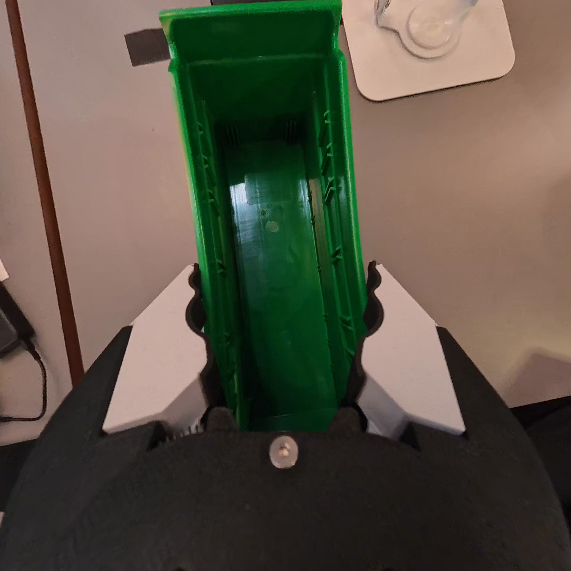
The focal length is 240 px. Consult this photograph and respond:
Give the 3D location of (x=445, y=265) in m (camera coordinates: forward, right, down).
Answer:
(0.332, 0.222, -0.027)

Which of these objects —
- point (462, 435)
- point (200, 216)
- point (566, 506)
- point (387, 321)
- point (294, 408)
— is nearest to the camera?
point (462, 435)

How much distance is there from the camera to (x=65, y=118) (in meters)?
0.337

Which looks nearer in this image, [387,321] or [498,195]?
[387,321]

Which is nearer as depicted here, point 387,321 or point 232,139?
point 387,321

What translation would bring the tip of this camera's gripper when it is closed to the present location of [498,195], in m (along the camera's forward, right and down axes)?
(0.184, 0.299, -0.111)

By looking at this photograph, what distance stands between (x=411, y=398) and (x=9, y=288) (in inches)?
19.09

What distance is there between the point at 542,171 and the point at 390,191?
0.215m

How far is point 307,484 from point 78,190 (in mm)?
445

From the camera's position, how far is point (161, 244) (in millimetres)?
332

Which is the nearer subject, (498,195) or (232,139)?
(232,139)

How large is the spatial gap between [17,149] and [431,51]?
0.590 m

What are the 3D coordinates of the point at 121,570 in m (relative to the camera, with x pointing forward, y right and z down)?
(0.036, -0.025, 0.043)

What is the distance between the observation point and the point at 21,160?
0.331 metres

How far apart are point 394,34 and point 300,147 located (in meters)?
0.261

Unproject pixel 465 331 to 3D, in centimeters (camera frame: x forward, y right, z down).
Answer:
(32.9, 24.7, 6.3)

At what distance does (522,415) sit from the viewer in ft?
1.085

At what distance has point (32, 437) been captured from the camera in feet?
1.043

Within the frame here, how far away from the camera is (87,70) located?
33.9cm

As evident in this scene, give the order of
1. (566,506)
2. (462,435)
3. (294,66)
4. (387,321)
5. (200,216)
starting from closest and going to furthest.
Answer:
(462,435) < (387,321) < (200,216) < (294,66) < (566,506)

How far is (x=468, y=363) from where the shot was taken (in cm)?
7.2

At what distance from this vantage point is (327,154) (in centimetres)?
16.9

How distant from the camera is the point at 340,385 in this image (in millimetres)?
196

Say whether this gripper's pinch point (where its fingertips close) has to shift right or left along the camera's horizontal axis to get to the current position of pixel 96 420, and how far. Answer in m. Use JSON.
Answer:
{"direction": "left", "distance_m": 0.046}

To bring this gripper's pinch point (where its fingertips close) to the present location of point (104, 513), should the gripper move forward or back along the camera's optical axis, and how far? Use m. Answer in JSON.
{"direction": "back", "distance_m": 0.110}

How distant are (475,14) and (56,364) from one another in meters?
0.758

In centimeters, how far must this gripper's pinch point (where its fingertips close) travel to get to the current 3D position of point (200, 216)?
5.6
